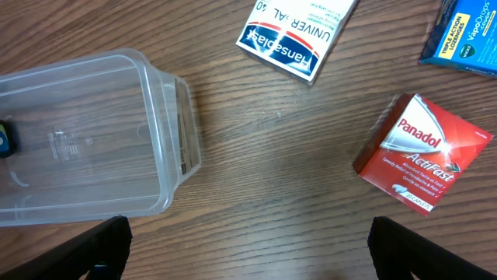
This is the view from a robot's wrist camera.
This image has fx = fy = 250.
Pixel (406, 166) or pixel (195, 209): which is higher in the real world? pixel (406, 166)
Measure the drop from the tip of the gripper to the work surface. 18.6 centimeters
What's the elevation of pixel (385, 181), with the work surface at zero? 3.2 centimeters
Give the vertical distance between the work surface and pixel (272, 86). 0.0 centimeters
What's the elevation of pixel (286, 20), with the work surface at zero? 3.7 centimeters
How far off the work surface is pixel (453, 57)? 2.9 centimeters
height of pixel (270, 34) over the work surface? 3.7 centimeters
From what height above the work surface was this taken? 27.3 centimeters
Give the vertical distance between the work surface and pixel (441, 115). 3.1 centimeters
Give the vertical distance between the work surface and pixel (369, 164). 3.1 centimeters
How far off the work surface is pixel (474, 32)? 3.0 centimeters
